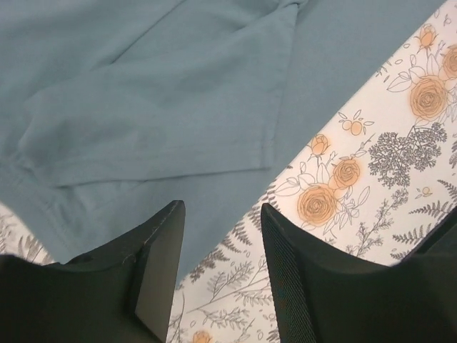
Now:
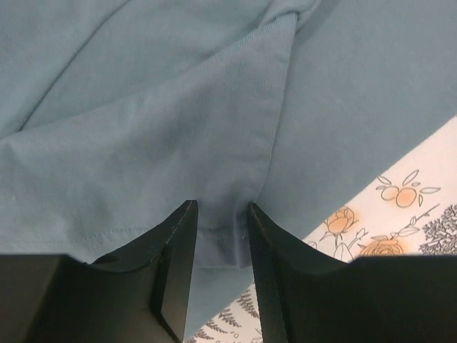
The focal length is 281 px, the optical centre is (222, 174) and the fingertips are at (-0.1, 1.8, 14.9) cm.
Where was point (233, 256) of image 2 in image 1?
[254, 161]
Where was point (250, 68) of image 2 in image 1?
[268, 38]
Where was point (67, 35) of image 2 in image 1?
[157, 8]
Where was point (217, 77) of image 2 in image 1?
[247, 41]
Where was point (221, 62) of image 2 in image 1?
[250, 32]
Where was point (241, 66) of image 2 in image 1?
[263, 36]
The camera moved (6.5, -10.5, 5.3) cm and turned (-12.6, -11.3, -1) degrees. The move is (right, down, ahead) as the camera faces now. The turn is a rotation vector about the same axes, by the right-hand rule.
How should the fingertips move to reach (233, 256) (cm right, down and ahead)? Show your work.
Same point in image 1: (254, 161)
Lens distortion: small
Without the rotation = (254, 161) rotated by (12.6, 11.3, 1) degrees = (316, 96)
Shift in y = 96 - 256 = -160 px
Pixels from centre = 96 - 174 = -78 px
Depth = (focal length * move down - pixels from centre * move ahead) / shift = (281 * (-10.5) - (-78) * 5.3) / (-160) = (-2950.5 - (-413.4)) / (-160) = -2537.1 / (-160) = 15.9 cm
Right of the camera = (x - centre x) * depth / focal length = (233 - 222) * 15.9 / 281 = 0.6 cm
Down from the camera = (y - centre y) * depth / focal length = (256 - 174) * 15.9 / 281 = 4.6 cm
Offset = (right, down, depth) - fingertips = (0.6, 4.6, 15.9) - (-0.1, 1.8, 14.9) = (0.7, 2.8, 1.0) cm
Between the fingers? no
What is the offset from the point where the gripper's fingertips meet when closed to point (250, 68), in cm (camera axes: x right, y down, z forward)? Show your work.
Same point in image 1: (268, 38)
Lens distortion: small
Without the rotation = (268, 38) rotated by (12.6, 11.3, 1) degrees = (344, -60)
Shift in y = -60 - 68 = -128 px
Pixels from centre = -60 - 174 = -234 px
Depth = (focal length * move down - pixels from centre * move ahead) / shift = (281 * (-10.5) - (-234) * 5.3) / (-128) = (-2950.5 - (-1240.2)) / (-128) = -1710.3 / (-128) = 13.4 cm
Right of the camera = (x - centre x) * depth / focal length = (250 - 222) * 13.4 / 281 = 1.3 cm
Down from the camera = (y - centre y) * depth / focal length = (68 - 174) * 13.4 / 281 = -5.1 cm
Offset = (right, down, depth) - fingertips = (1.3, -5.1, 13.4) - (-0.1, 1.8, 14.9) = (1.4, -6.9, -1.5) cm
Between the fingers? no
